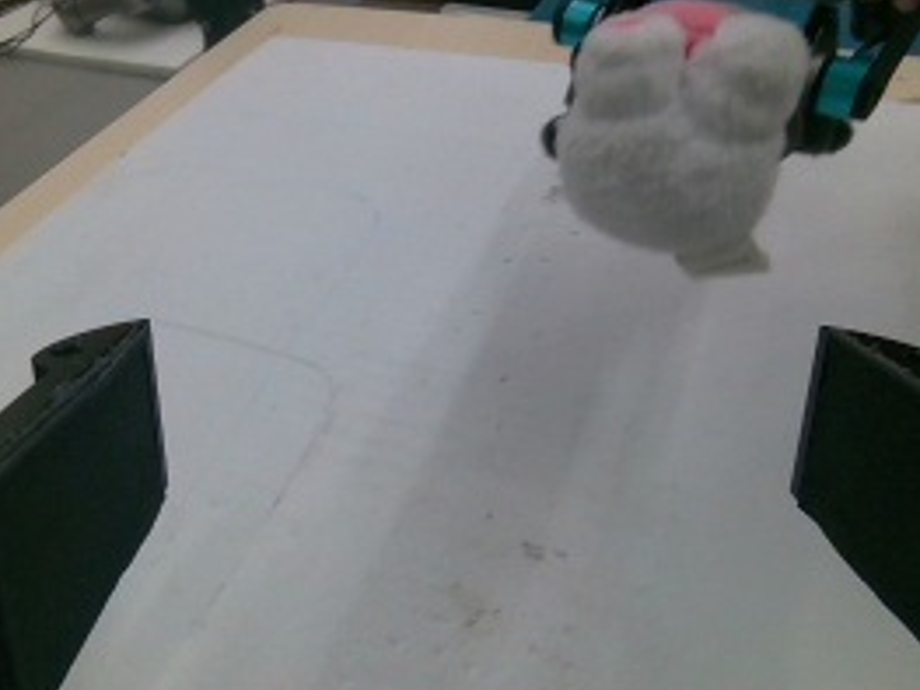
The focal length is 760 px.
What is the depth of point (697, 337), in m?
0.345
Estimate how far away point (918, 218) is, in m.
0.393
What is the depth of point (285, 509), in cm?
29.9
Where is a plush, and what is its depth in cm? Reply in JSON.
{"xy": [694, 68], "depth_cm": 15.9}
